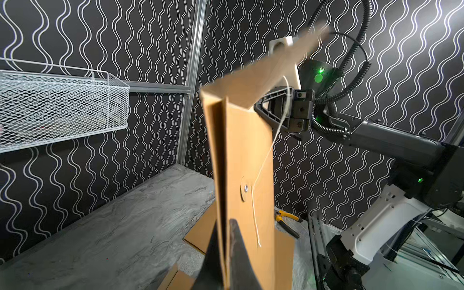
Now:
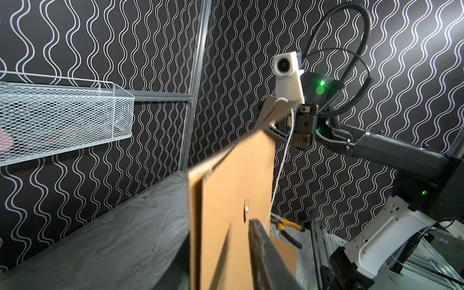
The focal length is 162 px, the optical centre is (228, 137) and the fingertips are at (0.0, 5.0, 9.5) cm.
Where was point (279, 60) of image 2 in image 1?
[275, 44]
